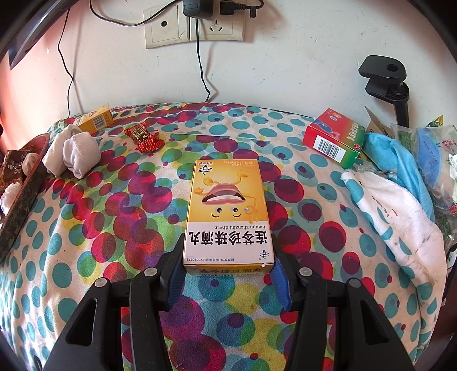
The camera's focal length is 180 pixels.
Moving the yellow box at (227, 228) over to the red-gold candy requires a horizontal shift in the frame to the left.
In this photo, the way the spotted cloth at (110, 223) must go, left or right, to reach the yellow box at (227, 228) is right.
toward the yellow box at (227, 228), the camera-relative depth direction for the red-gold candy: closer
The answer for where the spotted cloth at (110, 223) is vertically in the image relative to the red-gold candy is down.
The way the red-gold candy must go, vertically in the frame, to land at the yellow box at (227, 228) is down.
